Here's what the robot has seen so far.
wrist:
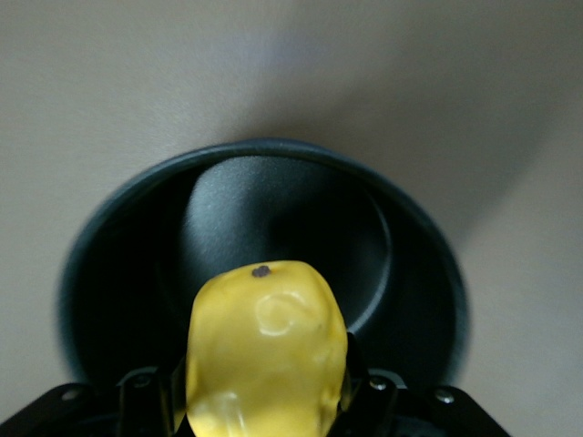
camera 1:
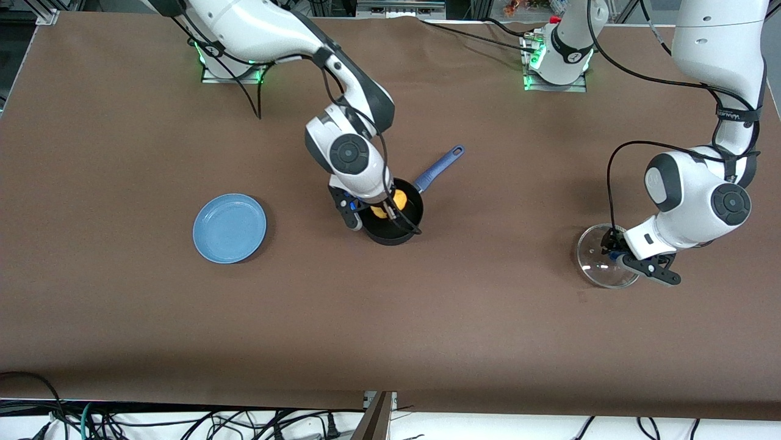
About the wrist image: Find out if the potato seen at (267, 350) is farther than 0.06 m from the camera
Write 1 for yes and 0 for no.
1

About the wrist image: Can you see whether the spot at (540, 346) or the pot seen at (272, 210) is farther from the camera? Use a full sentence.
Of the pair the spot at (540, 346) and the pot seen at (272, 210), the one farther out is the spot at (540, 346).

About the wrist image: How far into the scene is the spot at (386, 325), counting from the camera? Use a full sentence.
The camera is separated from the spot at (386, 325) by 0.201 m.

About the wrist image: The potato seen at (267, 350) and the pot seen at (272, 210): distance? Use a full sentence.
The 3D distance between the potato seen at (267, 350) and the pot seen at (272, 210) comes to 0.092 m.

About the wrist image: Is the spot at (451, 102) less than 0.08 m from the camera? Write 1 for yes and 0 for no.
0

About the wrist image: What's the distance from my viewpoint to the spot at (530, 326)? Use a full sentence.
The z-distance from the camera to the spot at (530, 326) is 0.236 m.

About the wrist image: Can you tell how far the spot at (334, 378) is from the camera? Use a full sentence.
The spot at (334, 378) is at a depth of 0.128 m.

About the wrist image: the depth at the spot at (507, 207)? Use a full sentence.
From where the picture was taken, the spot at (507, 207) is about 0.212 m away.

